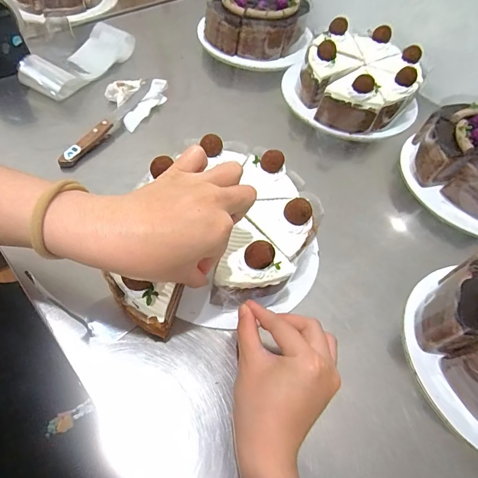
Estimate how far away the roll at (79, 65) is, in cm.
52.9
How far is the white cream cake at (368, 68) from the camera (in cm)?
51.0
